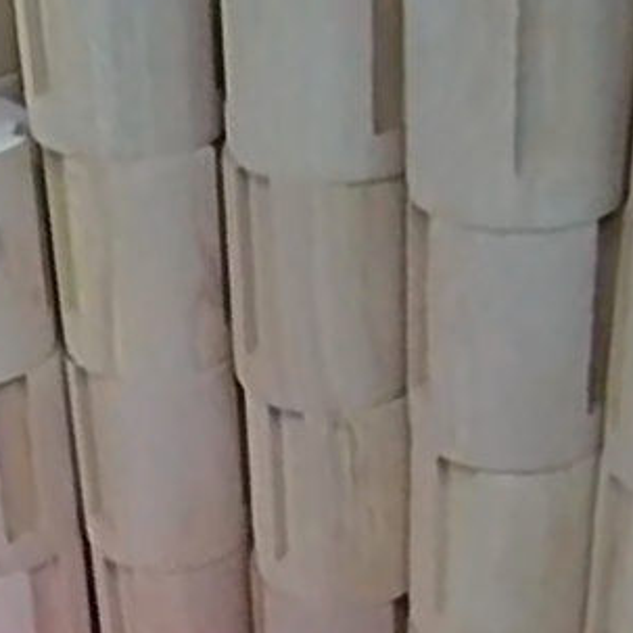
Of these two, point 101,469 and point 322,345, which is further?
point 101,469

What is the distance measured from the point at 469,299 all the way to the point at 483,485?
0.077 meters

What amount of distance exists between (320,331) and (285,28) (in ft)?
0.375

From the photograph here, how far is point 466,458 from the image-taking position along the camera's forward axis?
56.5 cm

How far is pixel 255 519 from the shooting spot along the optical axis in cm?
66.2

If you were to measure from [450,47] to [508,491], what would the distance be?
0.551 ft

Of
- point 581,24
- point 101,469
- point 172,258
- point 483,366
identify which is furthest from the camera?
point 101,469

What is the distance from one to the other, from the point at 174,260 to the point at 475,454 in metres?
0.145

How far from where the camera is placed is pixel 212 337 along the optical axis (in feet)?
2.065

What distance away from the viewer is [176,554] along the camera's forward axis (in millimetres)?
673

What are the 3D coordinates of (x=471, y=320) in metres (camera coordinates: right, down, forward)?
(0.055, 0.002, 0.540)

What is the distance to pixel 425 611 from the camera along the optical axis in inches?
24.54

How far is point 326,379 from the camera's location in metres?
0.593

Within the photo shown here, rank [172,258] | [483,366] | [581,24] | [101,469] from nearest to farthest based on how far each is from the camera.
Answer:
[581,24], [483,366], [172,258], [101,469]

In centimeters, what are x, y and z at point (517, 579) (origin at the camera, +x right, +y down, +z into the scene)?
(7.9, 10.3, 59.3)

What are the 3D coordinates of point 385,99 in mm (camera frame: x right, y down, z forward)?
(24, -76, 542)

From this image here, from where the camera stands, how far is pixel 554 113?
500 mm

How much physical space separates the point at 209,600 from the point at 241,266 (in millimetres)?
173

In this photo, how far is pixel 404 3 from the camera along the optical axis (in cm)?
52.3

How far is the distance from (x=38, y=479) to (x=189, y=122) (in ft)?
0.587

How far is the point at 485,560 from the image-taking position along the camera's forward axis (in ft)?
1.941

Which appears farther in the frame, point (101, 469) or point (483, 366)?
point (101, 469)
